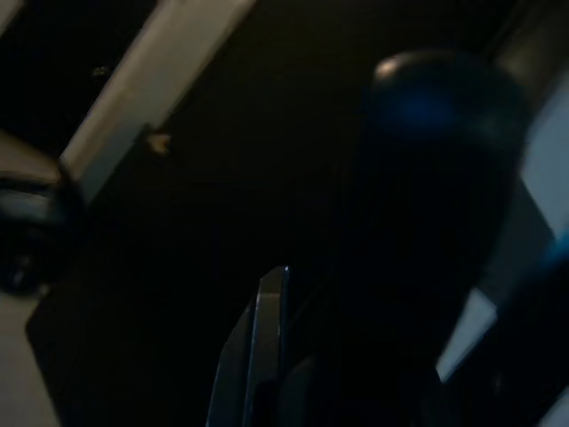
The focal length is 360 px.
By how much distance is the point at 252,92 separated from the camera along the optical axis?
91.5 cm

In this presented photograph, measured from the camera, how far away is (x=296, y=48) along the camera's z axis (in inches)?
35.17

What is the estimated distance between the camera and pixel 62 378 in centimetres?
94.7
